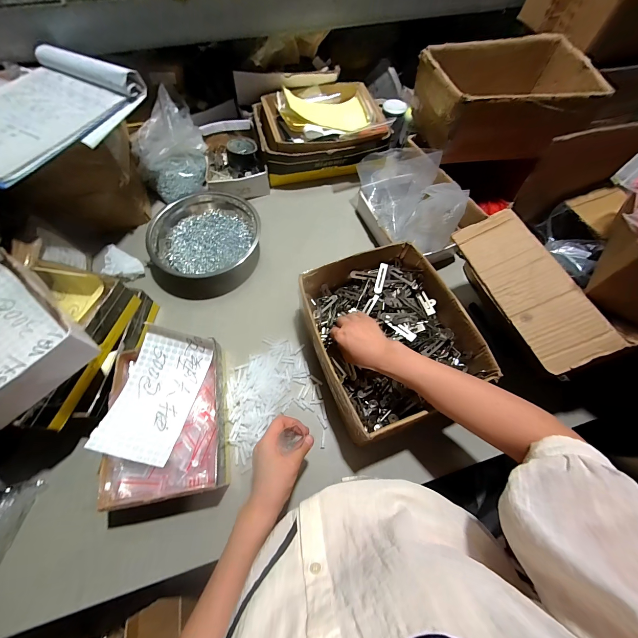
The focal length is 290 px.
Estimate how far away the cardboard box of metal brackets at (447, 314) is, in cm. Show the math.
Edge pixels: (356, 253), (432, 415)
Actual size ≈ 34.0 cm
Size in pixels = √((432 − 356)² + (415 − 253)²) = 179 px
Depth = focal length × actual size / size in pixels = 290 × 34.0 / 179 = 55.1 cm
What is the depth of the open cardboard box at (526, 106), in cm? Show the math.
Edge pixels: (413, 109), (613, 88)
Actual size ≈ 46.2 cm
Size in pixels = √((613 − 413)² + (109 − 88)²) = 201 px
Depth = focal length × actual size / size in pixels = 290 × 46.2 / 201 = 66.7 cm
